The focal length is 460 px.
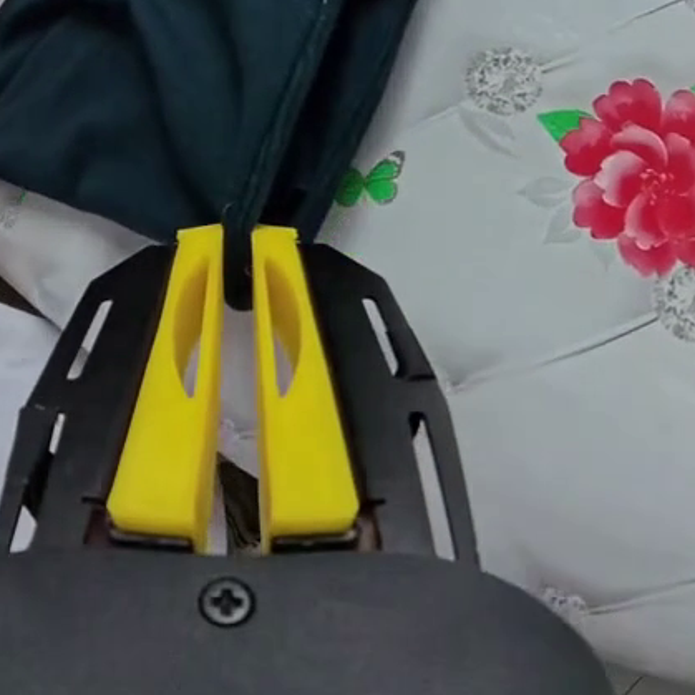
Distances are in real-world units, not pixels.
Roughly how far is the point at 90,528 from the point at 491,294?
195 mm

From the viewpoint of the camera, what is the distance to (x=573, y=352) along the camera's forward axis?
20.4 centimetres

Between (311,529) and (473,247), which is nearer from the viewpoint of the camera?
(311,529)

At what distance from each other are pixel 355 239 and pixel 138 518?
0.655 feet

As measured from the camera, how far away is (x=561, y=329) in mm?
206

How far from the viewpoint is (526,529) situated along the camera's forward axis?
0.212 meters

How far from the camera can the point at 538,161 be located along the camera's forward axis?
20.6 cm

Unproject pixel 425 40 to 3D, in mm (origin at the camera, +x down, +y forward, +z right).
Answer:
(-160, 220, 52)

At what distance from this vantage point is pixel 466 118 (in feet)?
0.712

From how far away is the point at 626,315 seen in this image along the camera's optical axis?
195 millimetres

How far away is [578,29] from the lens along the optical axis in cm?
19.0

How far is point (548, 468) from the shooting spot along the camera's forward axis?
0.682ft

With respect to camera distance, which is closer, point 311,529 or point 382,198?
point 311,529

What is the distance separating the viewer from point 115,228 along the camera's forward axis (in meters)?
0.303

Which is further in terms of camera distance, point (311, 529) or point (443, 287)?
point (443, 287)

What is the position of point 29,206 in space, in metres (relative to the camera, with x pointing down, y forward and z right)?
(-0.126, 0.357, -0.301)

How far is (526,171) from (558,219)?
27mm

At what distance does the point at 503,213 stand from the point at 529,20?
0.103 meters

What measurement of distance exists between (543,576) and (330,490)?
0.193 meters

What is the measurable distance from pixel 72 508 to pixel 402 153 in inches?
8.75

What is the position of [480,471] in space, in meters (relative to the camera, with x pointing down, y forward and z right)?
(0.058, 0.219, 0.063)
